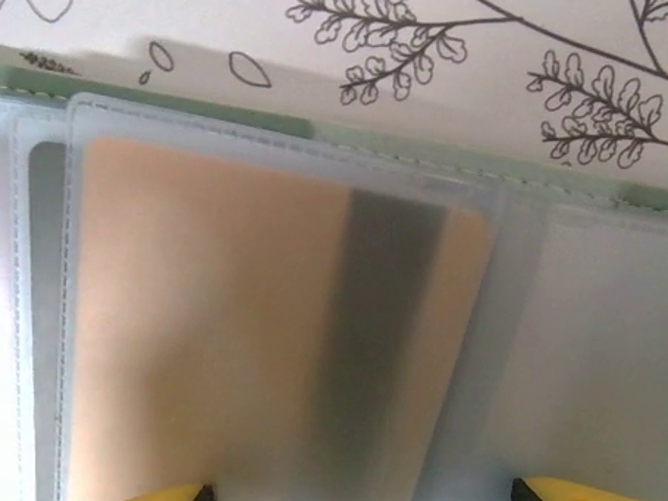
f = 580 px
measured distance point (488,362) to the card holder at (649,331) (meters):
0.024
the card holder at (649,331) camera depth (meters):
0.083
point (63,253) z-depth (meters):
0.093
